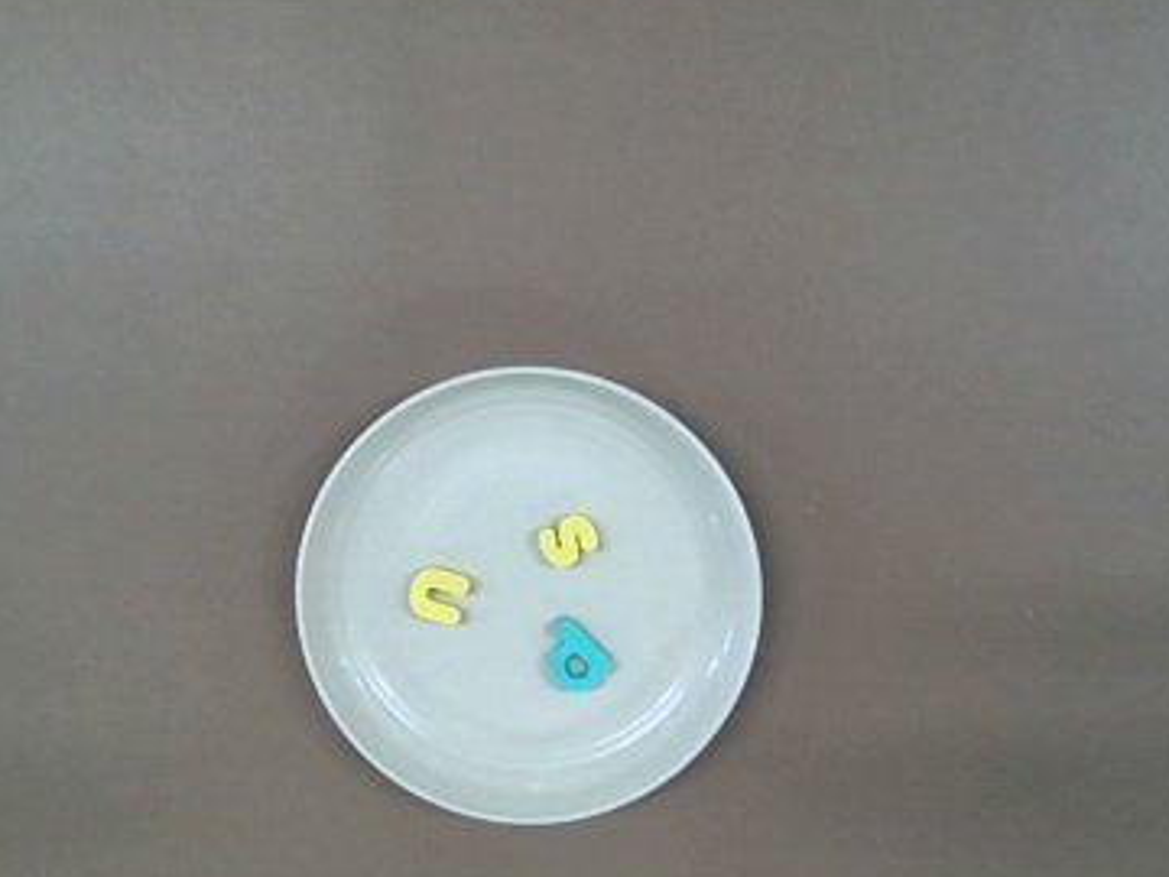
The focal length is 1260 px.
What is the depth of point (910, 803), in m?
0.564
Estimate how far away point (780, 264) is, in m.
0.538
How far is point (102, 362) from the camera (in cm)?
55.0
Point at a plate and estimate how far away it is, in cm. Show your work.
Position in the image: (524, 553)
Edge pixels: (297, 596), (761, 596)
Size in the image = 761 − 297 = 464 px
Actual size ≈ 19.9 cm
Distance = focal length × actual size ÷ size in the image = 1260 × 19.9 ÷ 464 = 54.0 cm
